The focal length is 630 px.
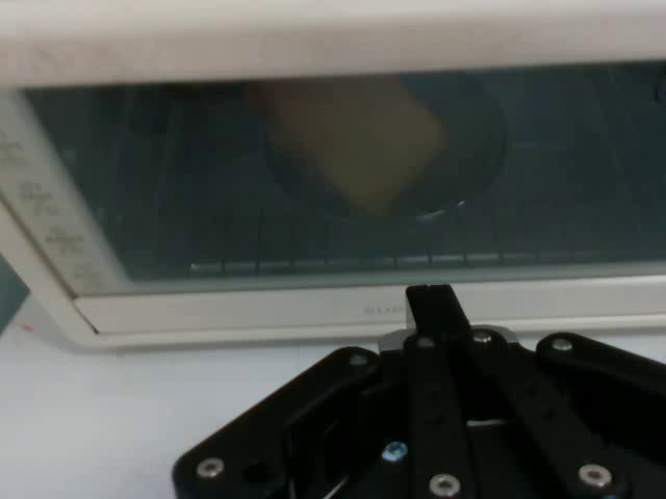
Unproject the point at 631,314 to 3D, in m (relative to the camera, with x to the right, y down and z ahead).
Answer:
(0.194, 0.043, 0.415)

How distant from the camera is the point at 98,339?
0.42 m

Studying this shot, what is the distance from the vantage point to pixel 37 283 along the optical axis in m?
0.37

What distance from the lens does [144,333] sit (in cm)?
42.3

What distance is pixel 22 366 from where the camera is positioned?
1.459 feet

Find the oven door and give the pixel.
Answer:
[343,177]

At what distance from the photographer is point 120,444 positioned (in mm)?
402

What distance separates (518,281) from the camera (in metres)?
0.40

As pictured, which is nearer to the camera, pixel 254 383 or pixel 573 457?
pixel 573 457

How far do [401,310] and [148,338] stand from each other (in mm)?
170

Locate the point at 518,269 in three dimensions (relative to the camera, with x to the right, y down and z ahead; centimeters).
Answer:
(11.7, 1.3, 39.9)

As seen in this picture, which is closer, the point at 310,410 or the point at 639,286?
the point at 310,410

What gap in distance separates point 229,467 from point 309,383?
3.0 cm

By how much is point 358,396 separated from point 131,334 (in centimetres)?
32.2

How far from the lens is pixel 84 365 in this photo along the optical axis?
0.44 metres

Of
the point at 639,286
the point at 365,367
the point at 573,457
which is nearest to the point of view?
the point at 573,457

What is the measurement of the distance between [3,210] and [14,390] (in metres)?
0.17

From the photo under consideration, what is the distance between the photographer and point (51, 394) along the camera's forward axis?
1.404 feet
